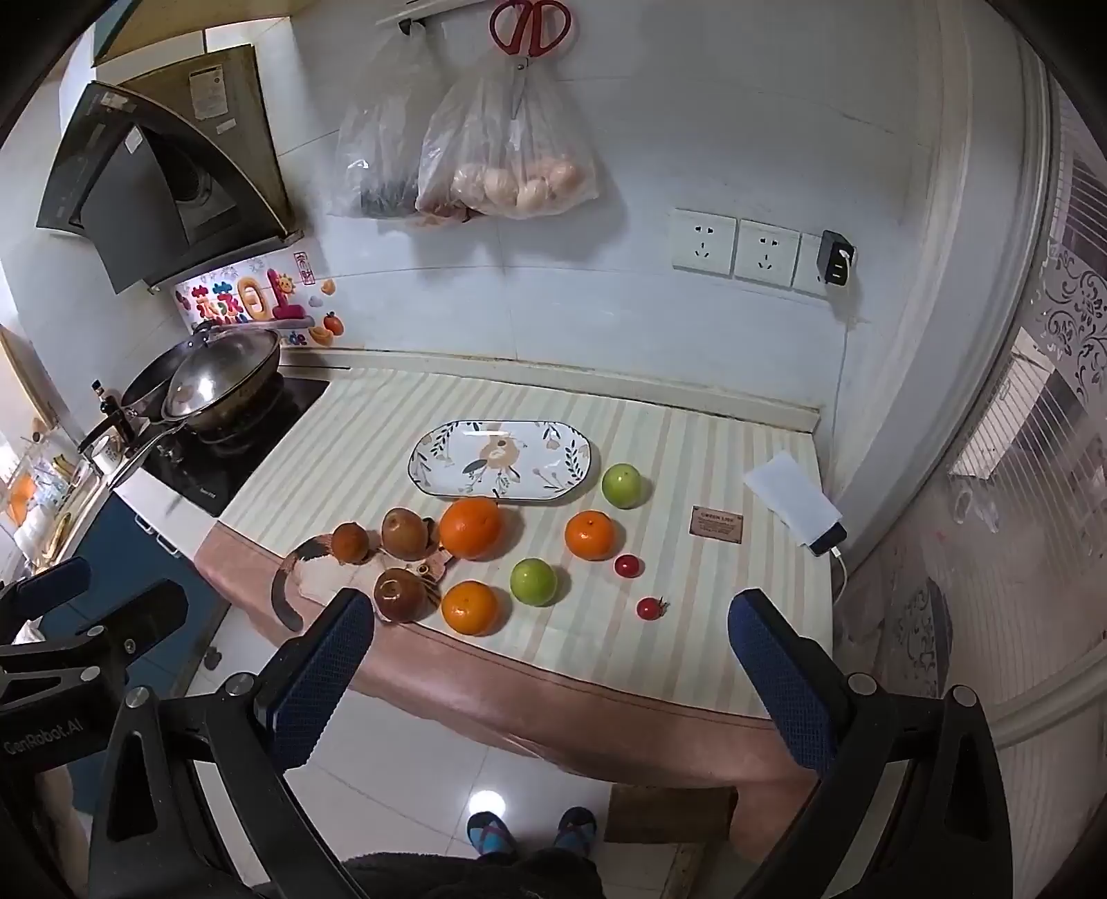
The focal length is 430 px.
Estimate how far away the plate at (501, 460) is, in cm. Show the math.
Actual span ≈ 28.0 cm
Opposite edges: (409, 460), (590, 461)
Apparent span = √((590 - 409)² + (461 - 460)²) = 181 px
Distance from the camera = focal length × actual span / apparent span = 430 × 28.0 / 181 = 66.5 cm
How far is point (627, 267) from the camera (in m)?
0.577
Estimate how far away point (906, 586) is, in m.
0.488
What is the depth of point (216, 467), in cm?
71.7
